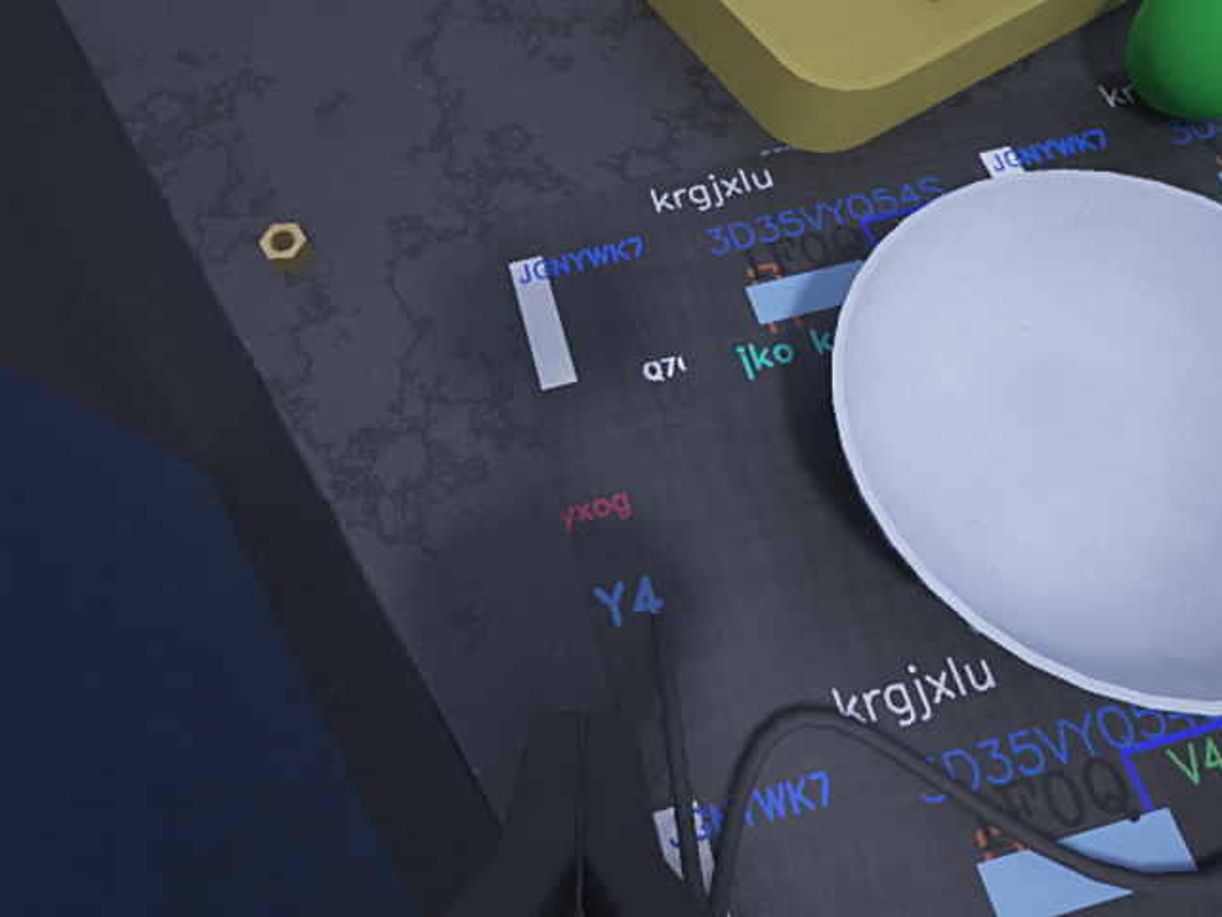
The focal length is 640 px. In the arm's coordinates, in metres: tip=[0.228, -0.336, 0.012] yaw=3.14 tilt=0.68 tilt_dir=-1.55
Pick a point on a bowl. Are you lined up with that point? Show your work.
Bowl: pixel (1123, 438)
Spot straight below the gripper: (588, 707)
Gap right in the image ≈ 0.183 m
Gap up in the image ≈ 0.090 m
Image right, in the arm's axes = (cos(yaw), sin(yaw)) = (cos(3.14), sin(3.14)) = (-1.000, 0.002)
Image up, in the arm's axes = (-sin(yaw), cos(yaw)) = (-0.002, -1.000)
Move = gap right × image right + gap up × image up = 0.183 × (-1.000, 0.002) + 0.090 × (-0.002, -1.000) = (-0.183, -0.090) m
Target = tip + move = (0.228, -0.336) + (-0.183, -0.090) = (0.045, -0.426) m
Length of the move = √((-0.183)² + (-0.090)²) = 0.204 m
Lined up (within 0.02 m)? 0.204 ≥ 0.02, so no
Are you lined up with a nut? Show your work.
Nut: pixel (279, 241)
Spot straight below the gripper: (588, 707)
Gap right in the image ≈ -0.126 m
Gap up in the image ≈ 0.172 m
Image right, in the arm's axes = (cos(yaw), sin(yaw)) = (cos(3.14), sin(3.14)) = (-1.000, 0.002)
Image up, in the arm's axes = (-sin(yaw), cos(yaw)) = (-0.002, -1.000)
Move = gap right × image right + gap up × image up = -0.126 × (-1.000, 0.002) + 0.172 × (-0.002, -1.000) = (0.126, -0.172) m
Target = tip + move = (0.228, -0.336) + (0.126, -0.172) = (0.354, -0.508) m
Length of the move = √(0.126² + (-0.172)²) = 0.213 m
Lined up (within 0.02 m)? 0.213 ≥ 0.02, so no
